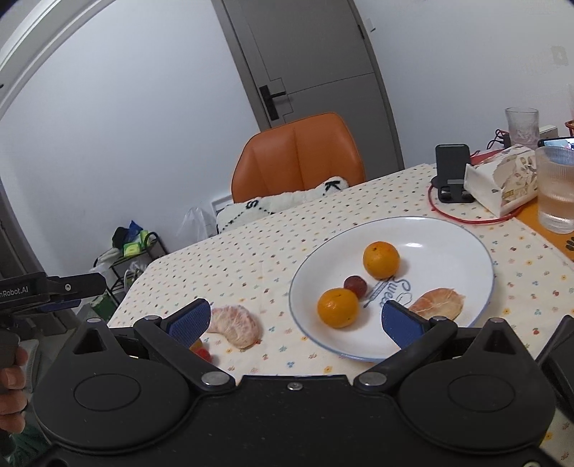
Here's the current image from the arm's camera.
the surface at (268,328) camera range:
294 mm
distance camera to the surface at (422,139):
1378 mm
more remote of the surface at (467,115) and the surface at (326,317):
the surface at (467,115)
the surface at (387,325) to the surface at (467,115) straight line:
1171 mm
